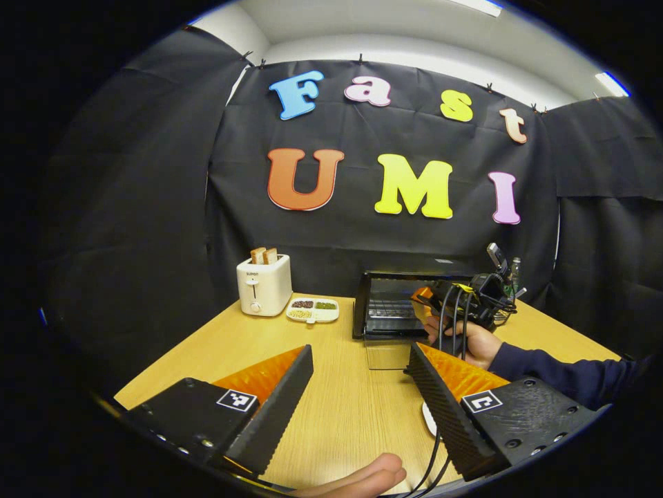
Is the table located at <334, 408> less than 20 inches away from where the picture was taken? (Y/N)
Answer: Y.
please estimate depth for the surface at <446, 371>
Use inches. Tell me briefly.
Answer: About 3.7 inches from the camera.
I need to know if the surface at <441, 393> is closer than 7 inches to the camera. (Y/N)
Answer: Y.
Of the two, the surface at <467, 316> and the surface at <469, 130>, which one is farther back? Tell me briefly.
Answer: The farther one is the surface at <469, 130>.
